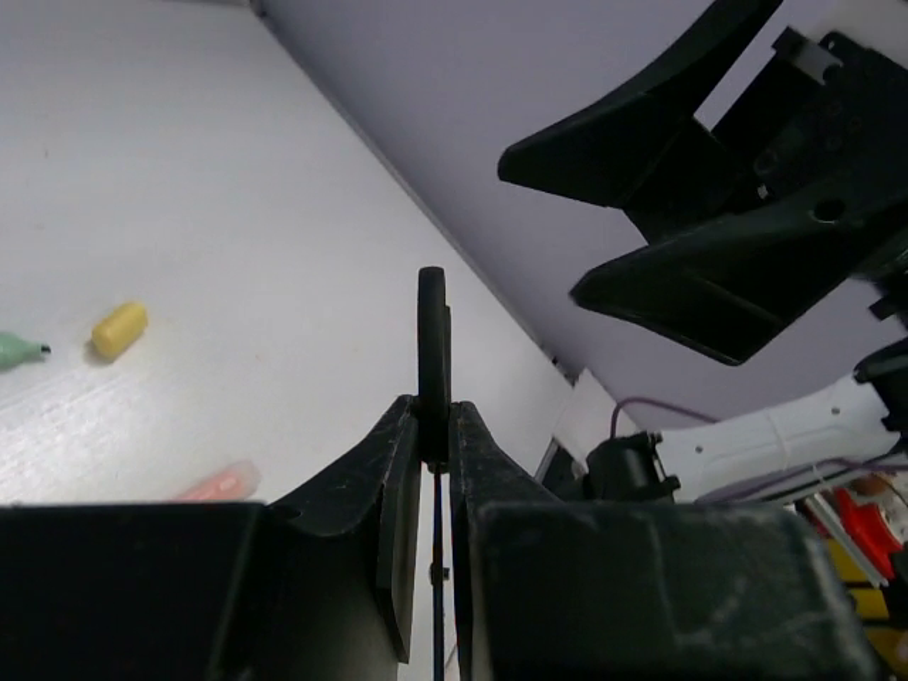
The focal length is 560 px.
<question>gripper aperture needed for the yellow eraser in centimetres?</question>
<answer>about 2.3 cm</answer>
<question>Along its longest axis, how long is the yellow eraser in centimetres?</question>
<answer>about 4.4 cm</answer>
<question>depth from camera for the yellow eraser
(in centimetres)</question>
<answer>about 38.7 cm</answer>
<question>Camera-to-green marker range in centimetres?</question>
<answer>about 34.1 cm</answer>
